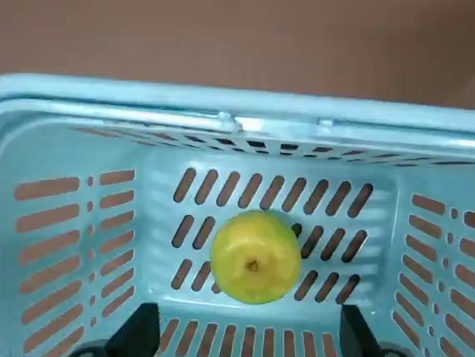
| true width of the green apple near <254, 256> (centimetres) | 7.7 |
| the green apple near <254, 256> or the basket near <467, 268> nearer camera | basket |
